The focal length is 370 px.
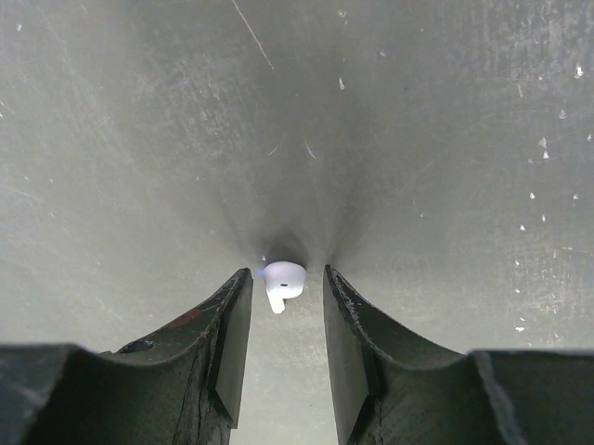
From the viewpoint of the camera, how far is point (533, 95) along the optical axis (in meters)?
0.10

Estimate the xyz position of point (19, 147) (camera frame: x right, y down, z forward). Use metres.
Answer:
(-0.115, -0.032, 0.148)

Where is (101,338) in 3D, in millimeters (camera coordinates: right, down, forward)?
(-118, 69, 218)

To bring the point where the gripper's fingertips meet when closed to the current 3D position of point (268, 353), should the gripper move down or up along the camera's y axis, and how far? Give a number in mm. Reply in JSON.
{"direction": "down", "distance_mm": 48}

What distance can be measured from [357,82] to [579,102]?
62 millimetres

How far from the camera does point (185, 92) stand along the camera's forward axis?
0.399 feet

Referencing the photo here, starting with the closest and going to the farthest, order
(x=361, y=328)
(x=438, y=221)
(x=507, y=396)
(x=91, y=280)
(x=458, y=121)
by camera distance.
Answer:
(x=507, y=396) < (x=361, y=328) < (x=458, y=121) < (x=438, y=221) < (x=91, y=280)

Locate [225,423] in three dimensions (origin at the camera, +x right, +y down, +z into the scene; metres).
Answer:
(-0.018, 0.050, 0.091)

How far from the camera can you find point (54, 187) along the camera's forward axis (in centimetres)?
15.7

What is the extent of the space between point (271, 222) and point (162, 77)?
0.211ft

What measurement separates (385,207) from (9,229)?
0.592 feet

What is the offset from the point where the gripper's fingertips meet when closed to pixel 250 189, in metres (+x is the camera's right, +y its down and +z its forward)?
(-0.014, -0.034, -0.011)

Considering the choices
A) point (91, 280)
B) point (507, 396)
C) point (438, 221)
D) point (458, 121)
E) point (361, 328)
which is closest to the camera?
point (507, 396)

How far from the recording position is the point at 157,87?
0.12 meters

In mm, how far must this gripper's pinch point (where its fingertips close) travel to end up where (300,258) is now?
9

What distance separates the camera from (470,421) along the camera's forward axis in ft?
0.12

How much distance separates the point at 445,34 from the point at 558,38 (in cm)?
2.8

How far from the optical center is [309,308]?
6.64 inches

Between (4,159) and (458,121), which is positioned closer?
(458,121)

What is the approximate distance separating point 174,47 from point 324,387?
6.94 inches

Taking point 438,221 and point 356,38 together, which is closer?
point 356,38

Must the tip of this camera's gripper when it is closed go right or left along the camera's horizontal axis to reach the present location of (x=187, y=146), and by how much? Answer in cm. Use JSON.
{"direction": "left", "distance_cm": 3.7}

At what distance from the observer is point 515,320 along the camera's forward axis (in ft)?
0.49

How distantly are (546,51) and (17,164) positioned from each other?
0.20m

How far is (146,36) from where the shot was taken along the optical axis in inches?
4.47

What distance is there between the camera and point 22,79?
130 mm

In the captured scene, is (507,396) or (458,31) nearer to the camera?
(507,396)
